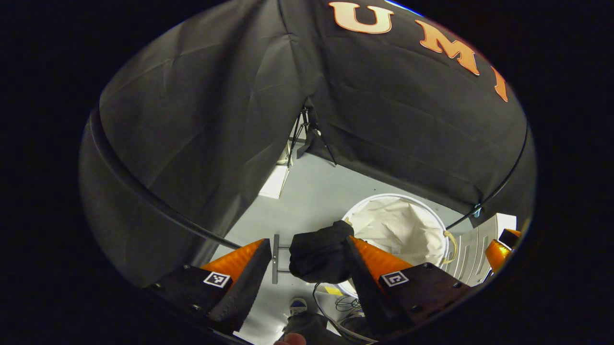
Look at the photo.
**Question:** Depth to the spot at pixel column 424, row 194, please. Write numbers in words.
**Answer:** Eighty-one centimetres.

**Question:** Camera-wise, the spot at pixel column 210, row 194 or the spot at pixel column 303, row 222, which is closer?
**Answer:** The spot at pixel column 210, row 194.

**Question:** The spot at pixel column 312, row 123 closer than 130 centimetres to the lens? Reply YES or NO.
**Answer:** YES.

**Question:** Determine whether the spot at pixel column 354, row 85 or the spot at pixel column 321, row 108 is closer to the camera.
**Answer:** The spot at pixel column 354, row 85.

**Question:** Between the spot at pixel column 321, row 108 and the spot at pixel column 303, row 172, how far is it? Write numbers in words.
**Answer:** Forty-seven centimetres.

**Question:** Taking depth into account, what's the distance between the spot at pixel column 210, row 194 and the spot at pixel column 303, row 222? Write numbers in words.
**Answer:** Fifty-three centimetres.

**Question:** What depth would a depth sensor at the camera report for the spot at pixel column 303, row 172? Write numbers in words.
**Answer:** Ninety-nine centimetres.

